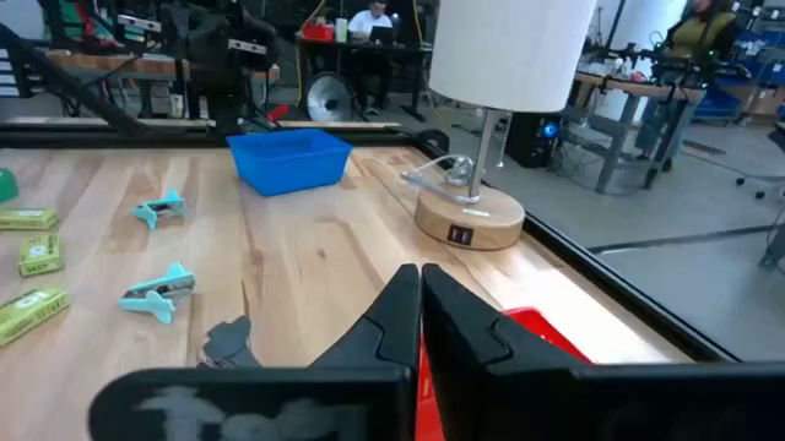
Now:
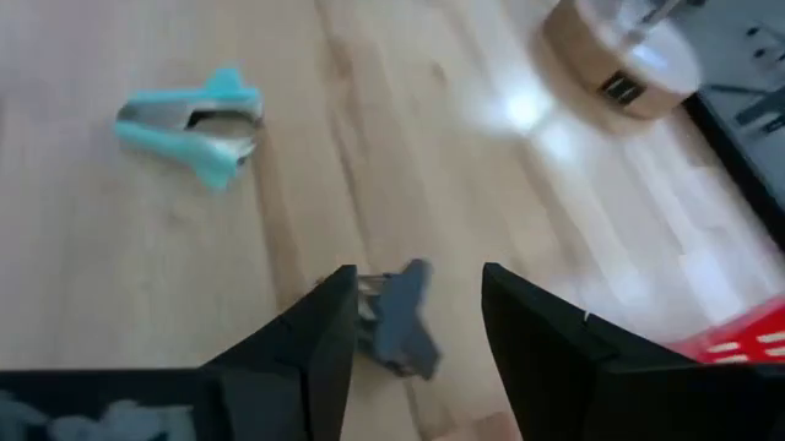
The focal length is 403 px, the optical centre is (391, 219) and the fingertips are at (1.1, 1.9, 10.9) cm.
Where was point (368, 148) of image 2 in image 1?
[263, 295]
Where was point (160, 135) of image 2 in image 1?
[137, 300]
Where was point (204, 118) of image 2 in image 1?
[165, 291]
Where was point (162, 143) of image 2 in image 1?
[138, 304]
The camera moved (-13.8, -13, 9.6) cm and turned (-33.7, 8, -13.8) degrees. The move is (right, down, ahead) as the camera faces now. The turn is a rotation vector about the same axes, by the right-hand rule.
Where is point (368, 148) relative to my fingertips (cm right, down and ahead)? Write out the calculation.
Same point in image 1: (263, 295)
Lens distortion: small
With the camera's turn undone = (263, 295) rotated by (33.7, -8, 13.8) degrees = (196, -1)
Parallax in x = 196 - 368 = -172 px
Pixels from centre = 196 - 391 = -195 px
Depth = (focal length * move right - pixels from centre * move ahead) / parallax = (403 * (-13.8) - (-195) * 9.6) / (-172) = (-5561.4 - (-1872)) / (-172) = -3689.4 / (-172) = 21.4 cm
Right of the camera = (x - centre x) * depth / focal length = (368 - 391) * 21.4 / 403 = -1.2 cm
Down from the camera = (y - centre y) * depth / focal length = (148 - 219) * 21.4 / 403 = -3.8 cm
From the fingertips = (right, down, depth) - fingertips = (-1.2, -3.8, 21.4) - (1.1, 1.9, 10.9) = (-2.3, -5.7, 10.5) cm
Is that point where the fingertips would close? no
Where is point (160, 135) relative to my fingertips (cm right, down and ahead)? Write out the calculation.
Same point in image 1: (137, 300)
Lens distortion: small
With the camera's turn undone = (137, 300) rotated by (33.7, -8, 13.8) degrees = (30, -40)
Parallax in y = -40 - 135 = -175 px
Pixels from centre = -40 - 219 = -259 px
Depth = (focal length * move down - pixels from centre * move ahead) / parallax = (403 * (-13) - (-259) * 9.6) / (-175) = (-5239 - (-2486.4)) / (-175) = -2752.6 / (-175) = 15.7 cm
Right of the camera = (x - centre x) * depth / focal length = (160 - 391) * 15.7 / 403 = -9.0 cm
Down from the camera = (y - centre y) * depth / focal length = (135 - 219) * 15.7 / 403 = -3.3 cm
From the fingertips = (right, down, depth) - fingertips = (-9.0, -3.3, 15.7) - (1.1, 1.9, 10.9) = (-10.1, -5.2, 4.8) cm
Is that point where the fingertips would close? no
